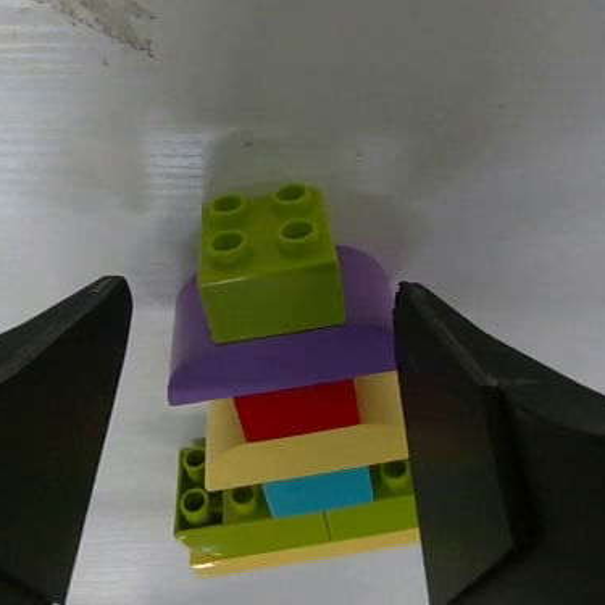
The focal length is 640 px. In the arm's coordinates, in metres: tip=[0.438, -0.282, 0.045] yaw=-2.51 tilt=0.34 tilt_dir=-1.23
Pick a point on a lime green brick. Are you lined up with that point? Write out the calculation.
Lime green brick: pixel (270, 270)
Going straight down, the gripper lands at: (253, 294)
Gap right in the image ≈ 0.003 m
Gap up in the image ≈ 0.010 m
Image right, in the arm's axes = (cos(yaw), sin(yaw)) = (cos(-2.51), sin(-2.51)) = (-0.807, -0.590)
Image up, in the arm's axes = (-sin(yaw), cos(yaw)) = (0.590, -0.807)
Move = gap right × image right + gap up × image up = 0.003 × (-0.807, -0.590) + 0.010 × (0.590, -0.807) = (0.003, -0.010) m
New position = tip + move = (0.438, -0.282) + (0.003, -0.010) = (0.441, -0.292) m
Length of the move = √(0.003² + (-0.010)²) = 0.010 m
Lined up (within 0.02 m)? 0.010 < 0.02, so yes
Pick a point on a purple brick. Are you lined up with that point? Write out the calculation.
Purple brick: pixel (349, 350)
Going straight down, the gripper lands at: (253, 294)
Gap right in the image ≈ 0.022 m
Gap up in the image ≈ -0.014 m
Image right, in the arm's axes = (cos(yaw), sin(yaw)) = (cos(-2.51), sin(-2.51)) = (-0.807, -0.590)
Image up, in the arm's axes = (-sin(yaw), cos(yaw)) = (0.590, -0.807)
Move = gap right × image right + gap up × image up = 0.022 × (-0.807, -0.590) + (-0.014) × (0.590, -0.807) = (-0.026, -0.002) m
New position = tip + move = (0.438, -0.282) + (-0.026, -0.002) = (0.412, -0.284) m
Length of the move = √((-0.026)² + (-0.002)²) = 0.026 m
Lined up (within 0.02 m)? 0.026 ≥ 0.02, so no
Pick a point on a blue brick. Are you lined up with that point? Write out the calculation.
Blue brick: pixel (341, 488)
Going straight down, the gripper lands at: (253, 294)
Gap right in the image ≈ 0.024 m
Gap up in the image ≈ -0.072 m
Image right, in the arm's axes = (cos(yaw), sin(yaw)) = (cos(-2.51), sin(-2.51)) = (-0.807, -0.590)
Image up, in the arm's axes = (-sin(yaw), cos(yaw)) = (0.590, -0.807)
Move = gap right × image right + gap up × image up = 0.024 × (-0.807, -0.590) + (-0.072) × (0.590, -0.807) = (-0.062, 0.044) m
New position = tip + move = (0.438, -0.282) + (-0.062, 0.044) = (0.376, -0.238) m
Length of the move = √((-0.062)² + 0.044²) = 0.076 m
Lined up (within 0.02 m)? 0.076 ≥ 0.02, so no
